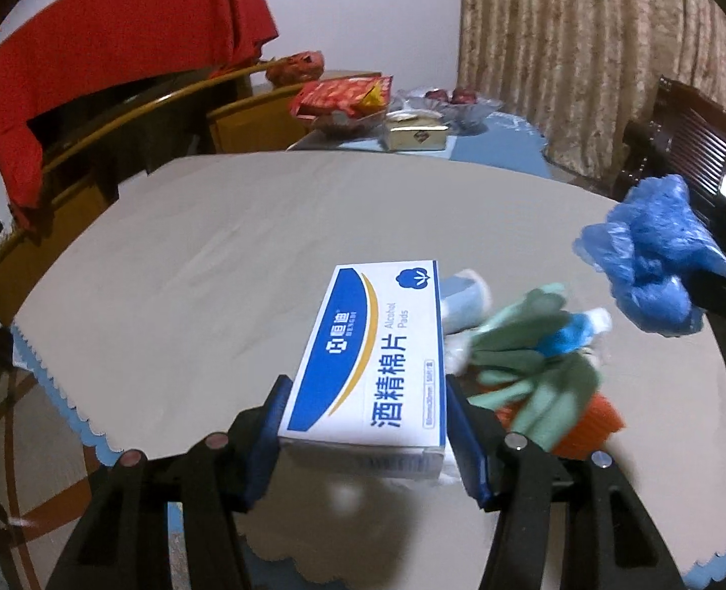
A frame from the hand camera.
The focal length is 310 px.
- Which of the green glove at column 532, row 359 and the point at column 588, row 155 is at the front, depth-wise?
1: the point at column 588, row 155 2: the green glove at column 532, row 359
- 2
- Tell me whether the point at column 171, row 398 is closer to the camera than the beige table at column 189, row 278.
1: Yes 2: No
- 1
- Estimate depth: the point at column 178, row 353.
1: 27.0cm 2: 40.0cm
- 1
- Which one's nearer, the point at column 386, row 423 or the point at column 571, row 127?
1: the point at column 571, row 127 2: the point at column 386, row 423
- 2
